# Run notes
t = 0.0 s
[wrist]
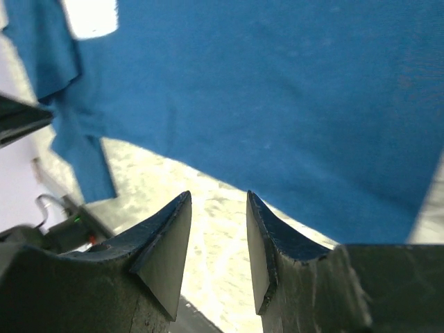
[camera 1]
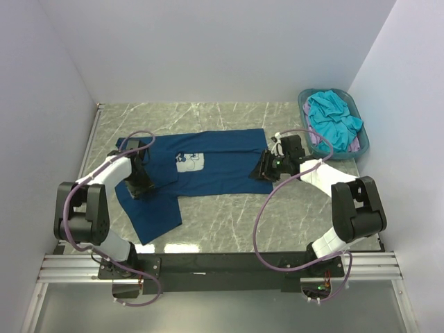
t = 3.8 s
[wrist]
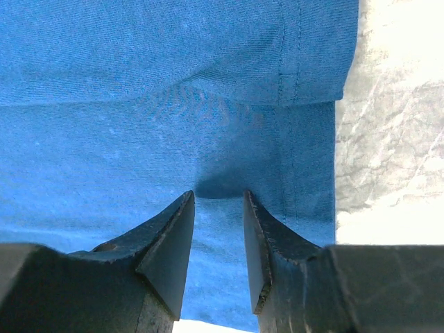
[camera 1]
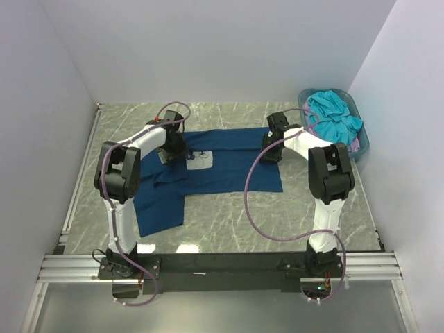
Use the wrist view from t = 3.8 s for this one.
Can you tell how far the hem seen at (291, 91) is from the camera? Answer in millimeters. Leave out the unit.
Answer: 111
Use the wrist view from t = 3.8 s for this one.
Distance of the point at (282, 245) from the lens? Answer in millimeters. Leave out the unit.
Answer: 78
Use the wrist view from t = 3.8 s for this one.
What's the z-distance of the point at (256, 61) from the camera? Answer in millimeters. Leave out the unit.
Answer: 108
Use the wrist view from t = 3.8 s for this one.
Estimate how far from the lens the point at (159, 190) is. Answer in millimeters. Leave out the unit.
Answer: 161
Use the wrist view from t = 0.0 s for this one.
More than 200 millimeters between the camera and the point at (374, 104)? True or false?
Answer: false
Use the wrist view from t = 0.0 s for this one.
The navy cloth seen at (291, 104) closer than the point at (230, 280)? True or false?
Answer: true
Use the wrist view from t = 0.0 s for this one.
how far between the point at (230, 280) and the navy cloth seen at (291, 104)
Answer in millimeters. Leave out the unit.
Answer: 201
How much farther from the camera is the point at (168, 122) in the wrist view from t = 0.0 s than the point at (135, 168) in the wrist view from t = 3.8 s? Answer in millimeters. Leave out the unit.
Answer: 99
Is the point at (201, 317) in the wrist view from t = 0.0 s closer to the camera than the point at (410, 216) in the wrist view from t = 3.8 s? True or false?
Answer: false
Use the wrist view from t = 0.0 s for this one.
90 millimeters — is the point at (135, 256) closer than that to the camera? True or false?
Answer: true
